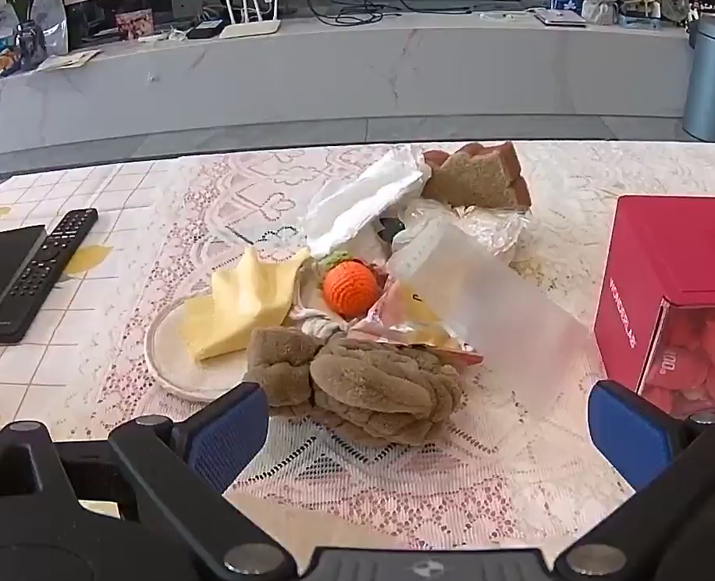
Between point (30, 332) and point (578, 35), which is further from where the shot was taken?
Point (578, 35)
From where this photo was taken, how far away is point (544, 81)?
1731 mm
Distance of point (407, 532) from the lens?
314 mm
